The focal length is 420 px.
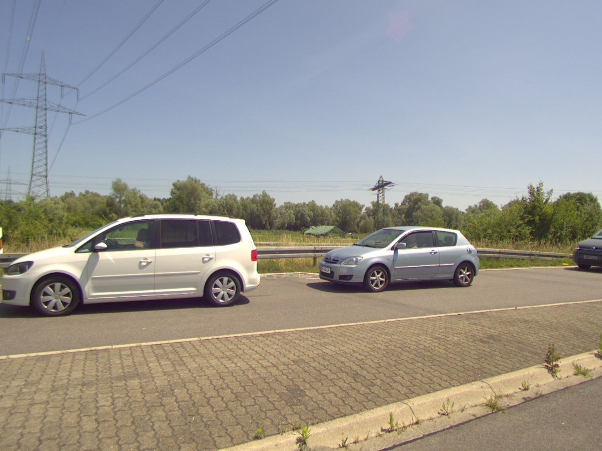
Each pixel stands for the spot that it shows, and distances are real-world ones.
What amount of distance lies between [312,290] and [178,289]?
9.66 feet

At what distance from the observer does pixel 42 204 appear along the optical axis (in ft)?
66.5

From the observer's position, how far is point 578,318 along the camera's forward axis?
20.9 ft

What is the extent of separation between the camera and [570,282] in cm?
1109

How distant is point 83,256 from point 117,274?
0.59 metres

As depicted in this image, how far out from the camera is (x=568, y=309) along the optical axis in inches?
277

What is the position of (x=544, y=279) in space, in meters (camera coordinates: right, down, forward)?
(6.50, 1.39, 11.40)

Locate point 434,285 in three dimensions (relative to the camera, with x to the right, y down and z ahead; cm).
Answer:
(317, 139, 1008)

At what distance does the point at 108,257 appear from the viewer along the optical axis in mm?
6648

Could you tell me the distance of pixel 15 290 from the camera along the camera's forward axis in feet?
20.3

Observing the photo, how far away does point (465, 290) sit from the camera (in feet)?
30.5

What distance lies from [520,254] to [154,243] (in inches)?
580

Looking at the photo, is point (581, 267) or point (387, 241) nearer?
point (387, 241)

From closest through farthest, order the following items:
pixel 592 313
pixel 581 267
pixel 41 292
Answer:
pixel 41 292, pixel 592 313, pixel 581 267

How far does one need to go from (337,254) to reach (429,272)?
2.32 m

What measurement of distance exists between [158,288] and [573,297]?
777 centimetres

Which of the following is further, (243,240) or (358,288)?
(358,288)

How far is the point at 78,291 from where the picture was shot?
6.54 metres

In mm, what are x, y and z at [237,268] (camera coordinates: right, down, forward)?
(-1158, 762, 7543)

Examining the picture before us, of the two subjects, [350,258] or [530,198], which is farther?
[530,198]

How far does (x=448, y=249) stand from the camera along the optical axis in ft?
33.8

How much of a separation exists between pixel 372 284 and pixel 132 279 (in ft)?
16.8

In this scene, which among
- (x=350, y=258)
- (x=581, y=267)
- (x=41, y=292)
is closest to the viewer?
(x=41, y=292)
